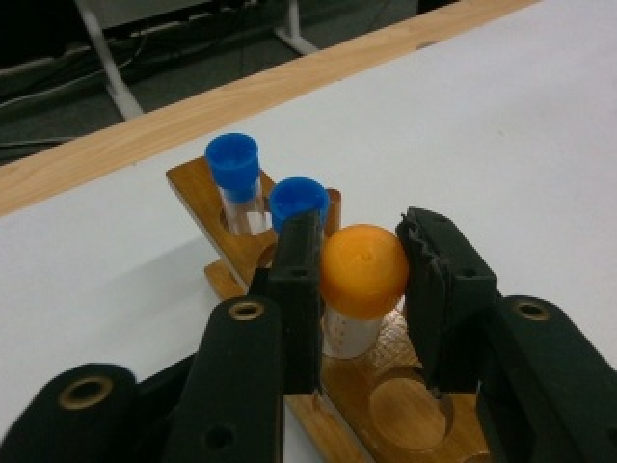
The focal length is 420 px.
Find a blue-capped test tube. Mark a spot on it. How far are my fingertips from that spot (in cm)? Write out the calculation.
Where the fingertips would meet: pixel (361, 239), depth ~ 11.2 cm
Blue-capped test tube: pixel (232, 151), depth ~ 13.5 cm
Ahead = object depth - fingertip depth = 13.5 - 11.2 = 2.3 cm
Right of the fingertips ~ -3.9 cm
Down from the fingertips ~ -2.8 cm
Distance = sqrt(ahead**2 + right**2 + down**2) = sqrt(2.3**2 + (-3.9)**2 + (-2.8)**2) = 5.3 cm
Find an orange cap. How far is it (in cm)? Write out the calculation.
Pixel: (365, 267)
Opposite edges: (364, 224), (364, 319)
Size in pixels = 319 - 224 = 95 px
Real size ~ 2.0 cm
Distance from the camera = focal length * real size / size in pixels = 420 * 2.0 / 95 = 8.8 cm
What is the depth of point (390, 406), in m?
0.114
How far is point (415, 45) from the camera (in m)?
0.482
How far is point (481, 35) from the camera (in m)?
0.456
